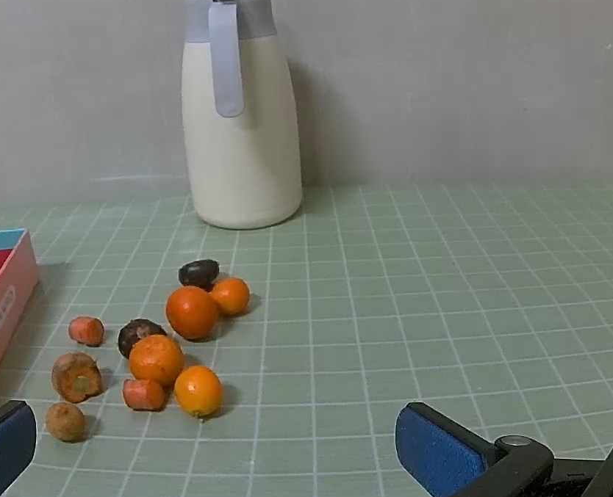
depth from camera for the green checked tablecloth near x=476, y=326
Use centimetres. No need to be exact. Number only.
43
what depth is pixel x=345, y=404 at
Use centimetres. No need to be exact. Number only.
36
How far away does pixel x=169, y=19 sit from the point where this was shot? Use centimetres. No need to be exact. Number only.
64
